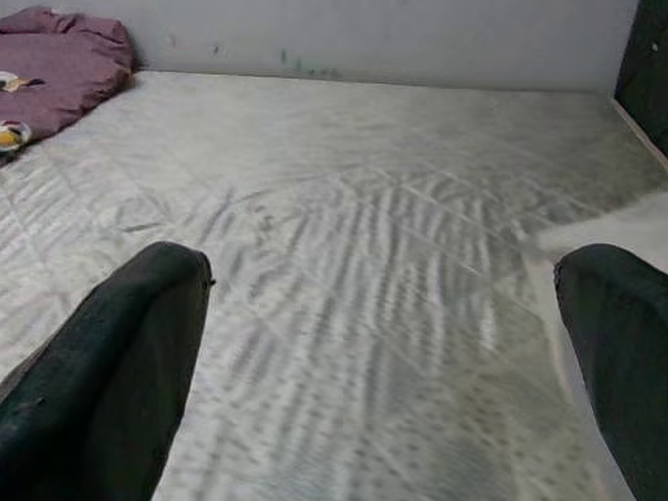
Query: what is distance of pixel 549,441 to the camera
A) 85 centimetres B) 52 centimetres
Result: B
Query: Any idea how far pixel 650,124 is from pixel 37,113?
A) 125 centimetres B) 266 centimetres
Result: A
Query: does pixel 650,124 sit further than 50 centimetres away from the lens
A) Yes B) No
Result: A
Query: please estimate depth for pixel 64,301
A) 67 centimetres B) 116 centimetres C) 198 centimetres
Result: A
